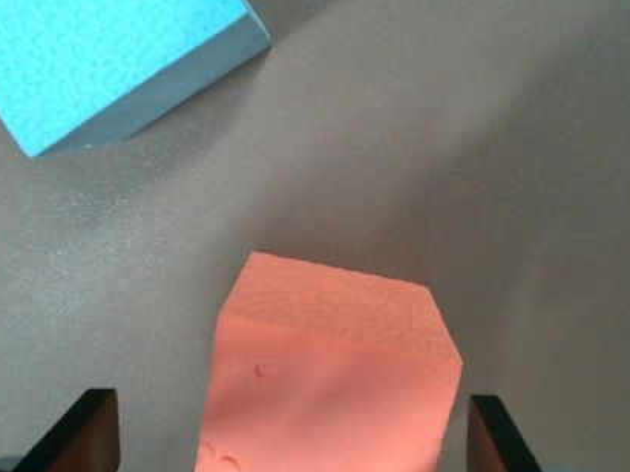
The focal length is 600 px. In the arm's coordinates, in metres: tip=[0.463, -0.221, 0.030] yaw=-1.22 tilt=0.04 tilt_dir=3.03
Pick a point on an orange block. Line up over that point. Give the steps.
Orange block: at (327, 423)
Going straight down, the gripper lands at: (294, 424)
Offset right in the image ≈ 0.010 m
Offset up in the image ≈ 0.011 m
Image right, in the arm's axes = (cos(yaw), sin(yaw)) = (cos(-1.22), sin(-1.22)) = (0.344, -0.939)
Image up, in the arm's axes = (-sin(yaw), cos(yaw)) = (0.939, 0.344)
Move = offset right × image right + offset up × image up = 0.010 × (0.344, -0.939) + 0.011 × (0.939, 0.344) = (0.014, -0.006) m
Goal = tip + move = (0.463, -0.221) + (0.014, -0.006) = (0.477, -0.227) m
Length of the move = √(0.014² + (-0.006)²) = 0.015 m
Lined up before the move (within 0.02 m)? 0.015 < 0.02, so yes
